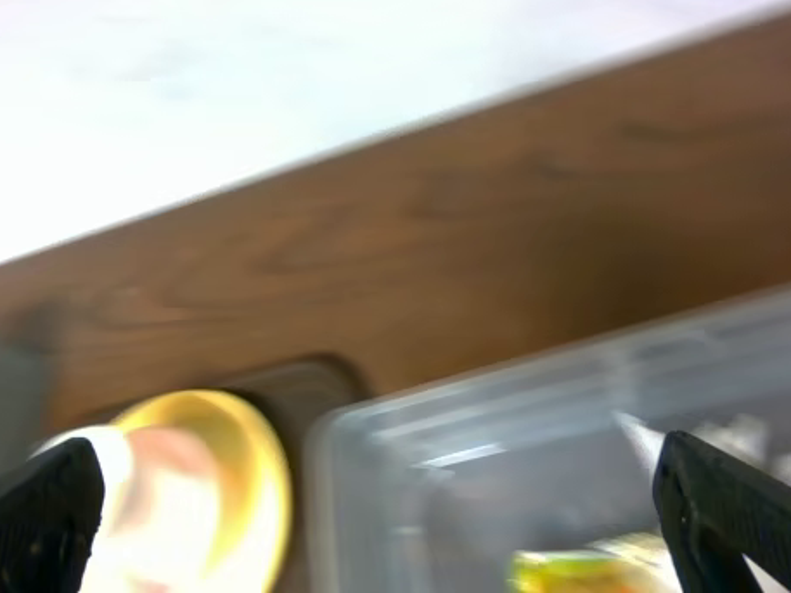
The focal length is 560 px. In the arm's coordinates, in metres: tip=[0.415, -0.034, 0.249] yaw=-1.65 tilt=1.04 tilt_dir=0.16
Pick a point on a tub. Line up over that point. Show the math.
Tub: pixel (598, 438)
Going straight down, the gripper lands at: (549, 587)
Gap right in the picture ~ 0.039 m
Gap up in the picture ~ 0.072 m
Picture right, in the arm's axes = (cos(yaw), sin(yaw)) = (cos(-1.65), sin(-1.65)) = (-0.079, -0.997)
Picture up, in the arm's axes = (-sin(yaw), cos(yaw)) = (0.997, -0.079)
Move = gap right * picture right + gap up * picture up = 0.039 * (-0.079, -0.997) + 0.072 * (0.997, -0.079) = (0.069, -0.045) m
New position = tip + move = (0.415, -0.034) + (0.069, -0.045) = (0.484, -0.079) m
Length of the move = sqrt(0.069**2 + (-0.045)**2) = 0.082 m
Lined up to begin with (within 0.02 m)? 0.082 >= 0.02, so no
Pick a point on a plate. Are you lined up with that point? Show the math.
Plate: pixel (236, 474)
Going straight down, the gripper lands at: (549, 587)
Gap right in the picture ~ -0.191 m
Gap up in the picture ~ 0.069 m
Picture right, in the arm's axes = (cos(yaw), sin(yaw)) = (cos(-1.65), sin(-1.65)) = (-0.079, -0.997)
Picture up, in the arm's axes = (-sin(yaw), cos(yaw)) = (0.997, -0.079)
Move = gap right * picture right + gap up * picture up = -0.191 * (-0.079, -0.997) + 0.069 * (0.997, -0.079) = (0.084, 0.185) m
New position = tip + move = (0.415, -0.034) + (0.084, 0.185) = (0.499, 0.151) m
Length of the move = sqrt(0.084**2 + 0.185**2) = 0.203 m
Lined up (within 0.02 m)? 0.203 >= 0.02, so no
